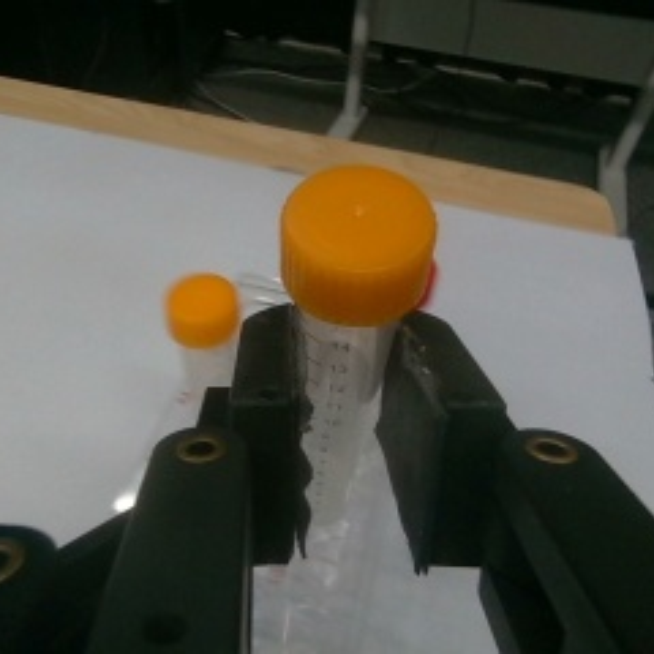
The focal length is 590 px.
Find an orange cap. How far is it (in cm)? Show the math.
Position in the image: (358, 224)
Edges: (358, 167), (358, 325)
Span in pixels = 325 - 167 = 158 px
Physical span ≈ 1.8 cm
Distance = focal length × physical span / span in pixels = 590 × 1.8 / 158 = 6.7 cm
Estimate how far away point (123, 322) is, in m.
0.324
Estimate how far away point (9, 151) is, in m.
0.445
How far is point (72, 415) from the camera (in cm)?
28.0
